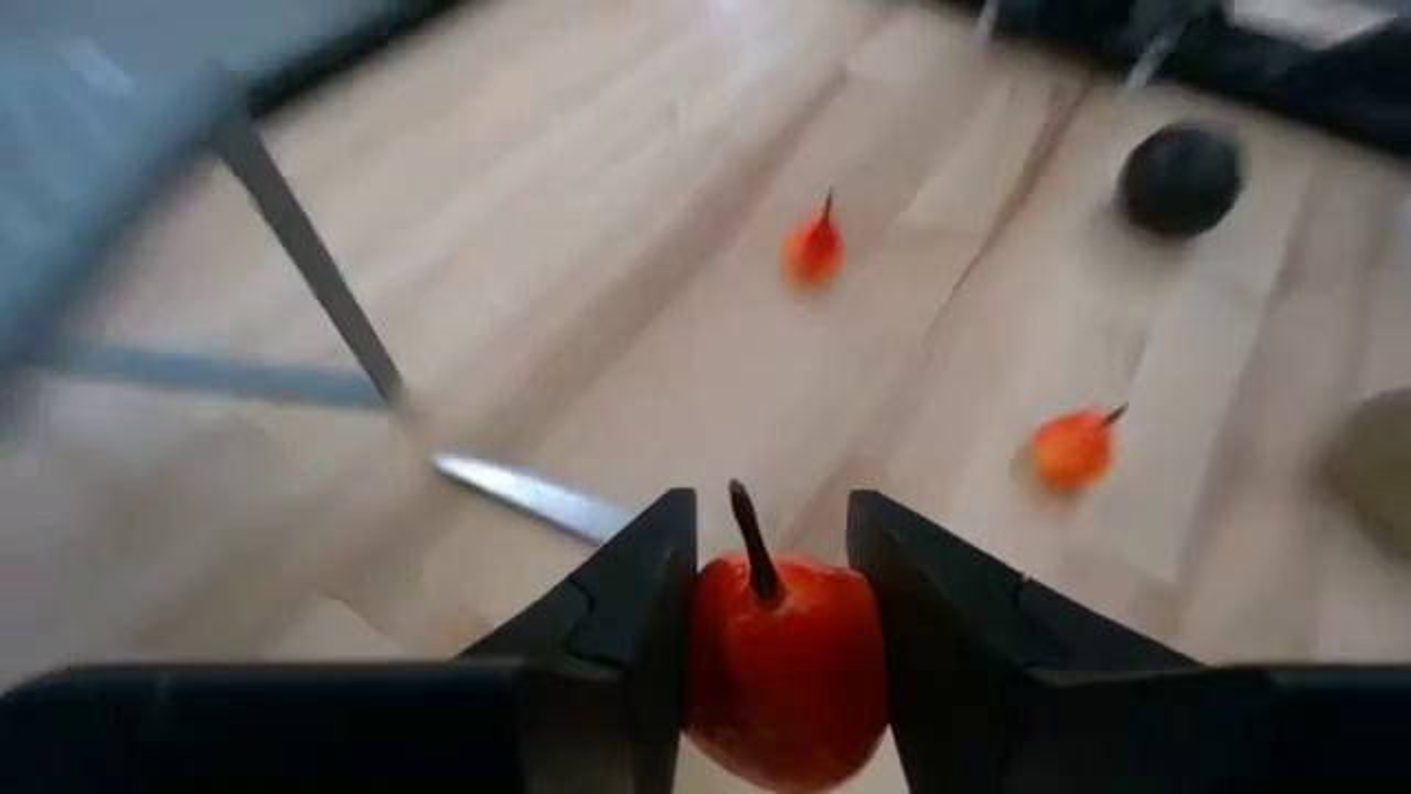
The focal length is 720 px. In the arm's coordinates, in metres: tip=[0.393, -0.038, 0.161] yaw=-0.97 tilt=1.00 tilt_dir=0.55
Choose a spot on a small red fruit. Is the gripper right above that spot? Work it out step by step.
Small red fruit: pixel (777, 660)
Where the gripper would land: (703, 755)
Offset right in the image ~ -0.003 m
Offset up in the image ~ -0.024 m, ignoring height (the point only appears above the landing spot because of the viewpoint)
Image right, in the arm's axes = (cos(yaw), sin(yaw)) = (cos(-0.97), sin(-0.97)) = (0.565, -0.825)
Image up, in the arm's axes = (-sin(yaw), cos(yaw)) = (0.825, 0.565)
Move = offset right * image right + offset up * image up = -0.003 * (0.565, -0.825) + (-0.024) * (0.825, 0.565) = (-0.021, -0.011) m
Goal = tip + move = (0.393, -0.038) + (-0.021, -0.011) = (0.372, -0.049) m
Distance to move = sqrt((-0.021)**2 + (-0.011)**2) = 0.024 m
Lined up (within 0.02 m)? 0.024 >= 0.02, so no
